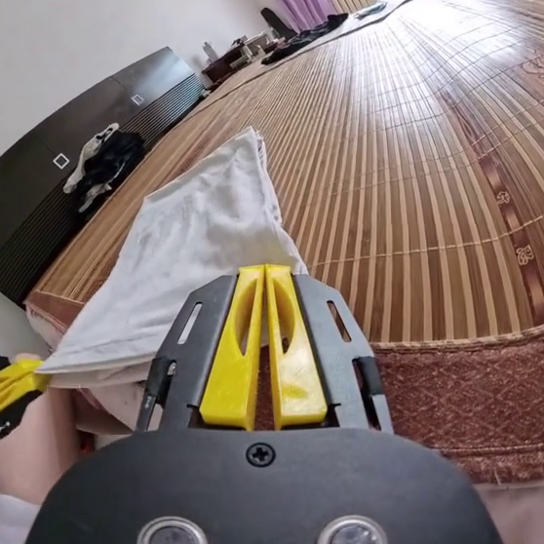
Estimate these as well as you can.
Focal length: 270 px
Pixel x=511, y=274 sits 12.5 centimeters from the camera.
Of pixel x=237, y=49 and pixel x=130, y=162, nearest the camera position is pixel x=130, y=162.
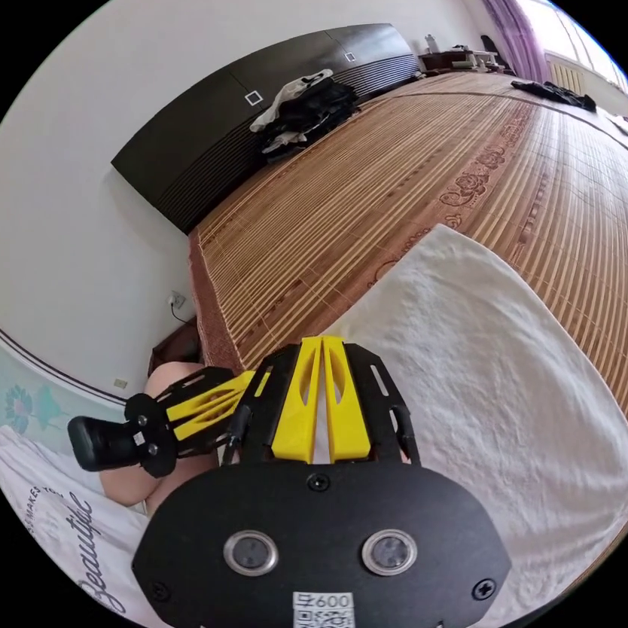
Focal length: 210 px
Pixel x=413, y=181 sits 33.4 centimeters from the camera.
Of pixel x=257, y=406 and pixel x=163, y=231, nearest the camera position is pixel x=257, y=406.
